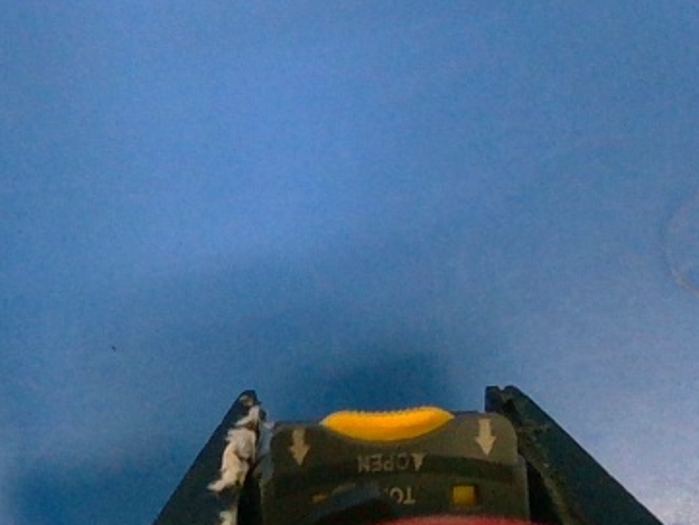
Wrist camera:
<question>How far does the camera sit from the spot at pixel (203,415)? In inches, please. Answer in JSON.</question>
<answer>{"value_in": 4.7}</answer>
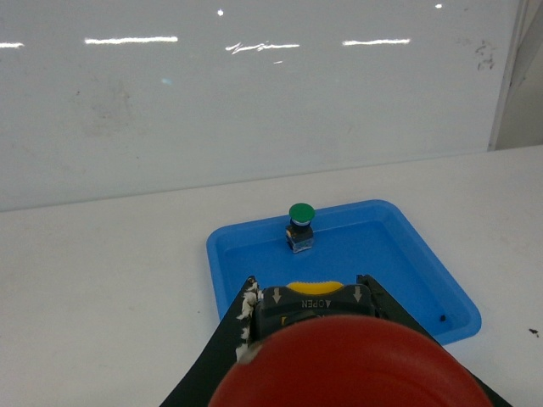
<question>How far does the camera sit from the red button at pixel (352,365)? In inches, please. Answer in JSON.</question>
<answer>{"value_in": 2.4}</answer>
